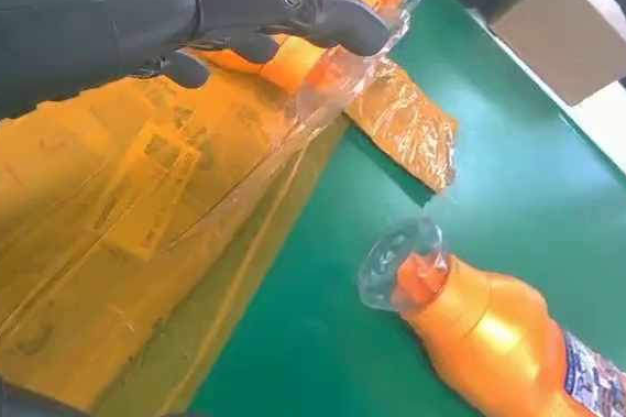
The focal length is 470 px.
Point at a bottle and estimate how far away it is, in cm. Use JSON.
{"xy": [545, 387], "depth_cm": 25.2}
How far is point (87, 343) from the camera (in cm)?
19.0
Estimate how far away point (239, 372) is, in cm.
22.3
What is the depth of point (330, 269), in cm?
29.1
